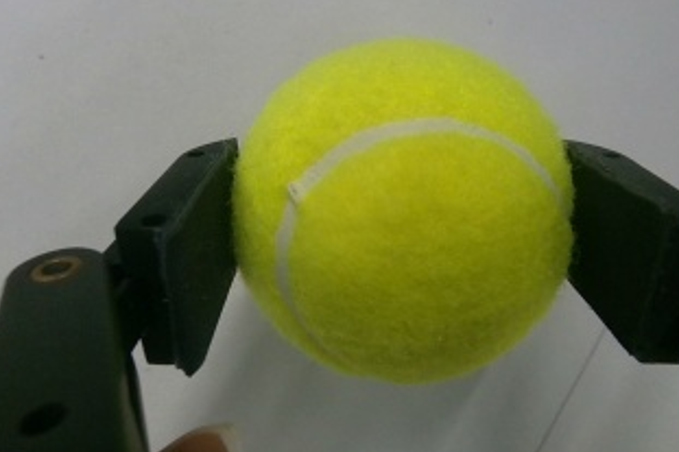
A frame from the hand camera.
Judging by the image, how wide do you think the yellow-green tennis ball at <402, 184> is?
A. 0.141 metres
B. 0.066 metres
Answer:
B
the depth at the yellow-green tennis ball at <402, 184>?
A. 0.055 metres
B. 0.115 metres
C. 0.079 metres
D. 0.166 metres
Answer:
C
